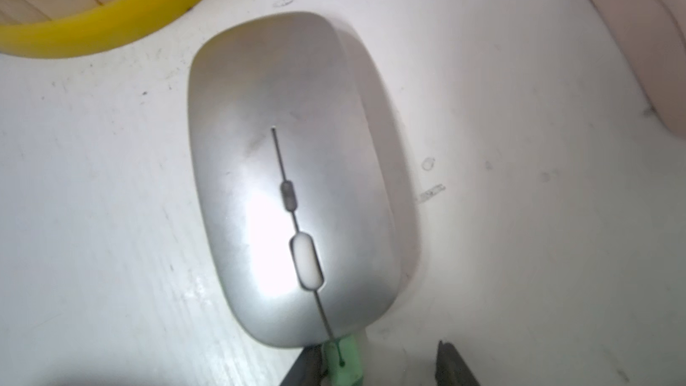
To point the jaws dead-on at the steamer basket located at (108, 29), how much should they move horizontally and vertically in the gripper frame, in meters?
left by 0.103 / up by 0.092
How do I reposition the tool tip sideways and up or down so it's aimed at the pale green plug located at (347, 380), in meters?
left by 0.011 / down by 0.000
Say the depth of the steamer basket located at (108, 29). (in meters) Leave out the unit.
0.107
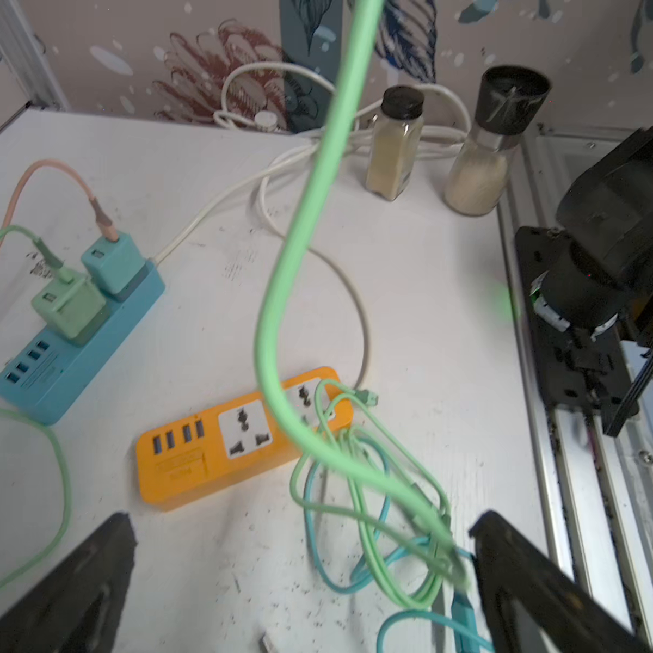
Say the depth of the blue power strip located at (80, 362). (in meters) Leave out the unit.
0.308
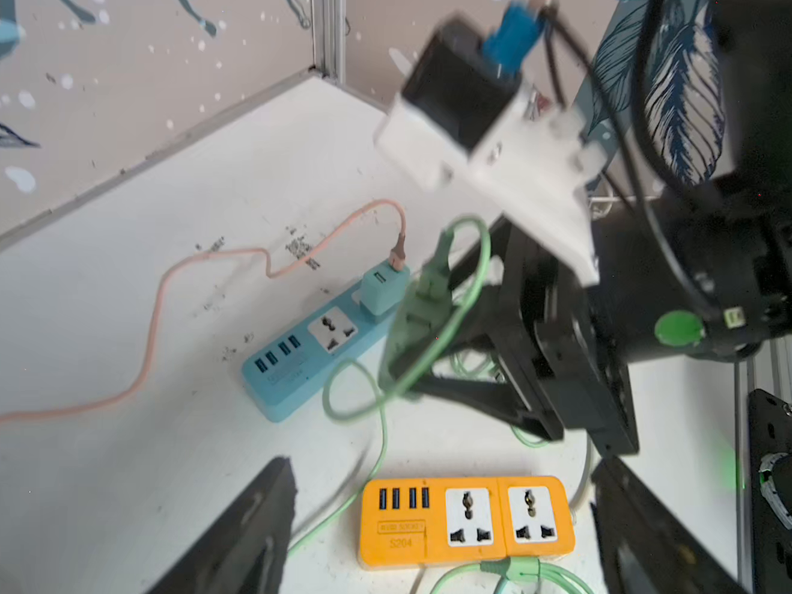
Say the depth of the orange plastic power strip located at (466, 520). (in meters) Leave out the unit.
0.297
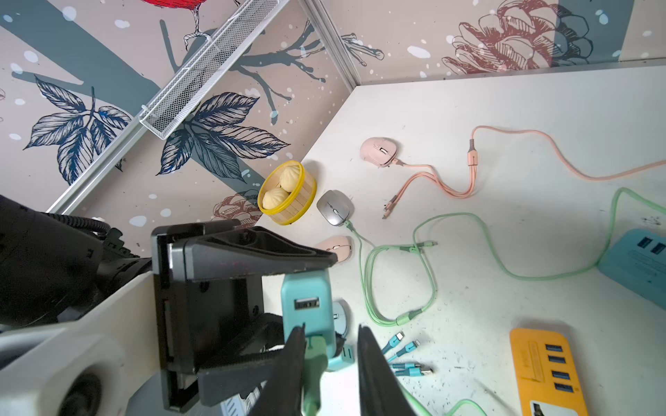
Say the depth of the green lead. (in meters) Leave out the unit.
0.480
